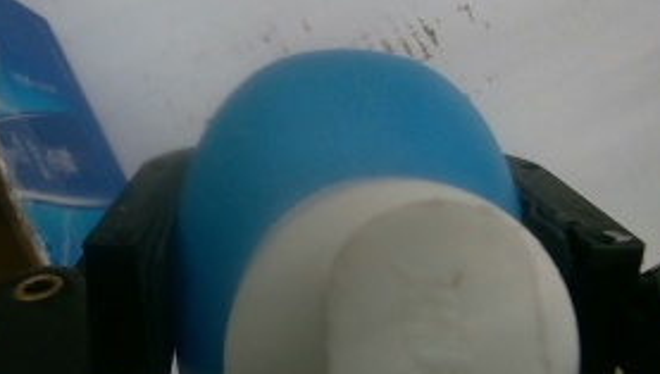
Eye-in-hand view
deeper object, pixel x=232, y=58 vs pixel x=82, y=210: pixel x=232, y=58
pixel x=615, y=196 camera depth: 41.8 cm
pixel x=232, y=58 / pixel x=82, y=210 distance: 16.7 cm
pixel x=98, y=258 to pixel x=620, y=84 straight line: 43.6 cm
